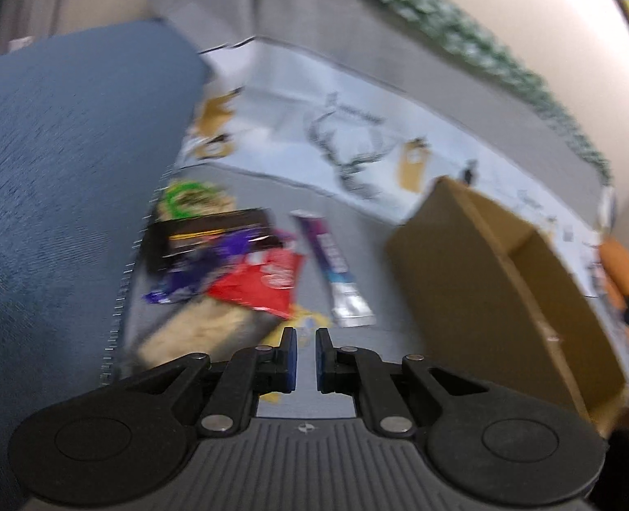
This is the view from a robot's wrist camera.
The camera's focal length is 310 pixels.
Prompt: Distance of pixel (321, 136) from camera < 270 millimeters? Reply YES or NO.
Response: NO.

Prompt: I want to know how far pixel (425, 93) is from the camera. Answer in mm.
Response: 529 millimeters.

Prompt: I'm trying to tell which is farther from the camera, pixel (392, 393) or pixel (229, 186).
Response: Pixel (229, 186).

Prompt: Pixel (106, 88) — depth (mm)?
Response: 129 millimeters.

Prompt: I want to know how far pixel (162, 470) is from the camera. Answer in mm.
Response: 40 millimeters.

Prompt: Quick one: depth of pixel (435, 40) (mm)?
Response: 460 millimeters.

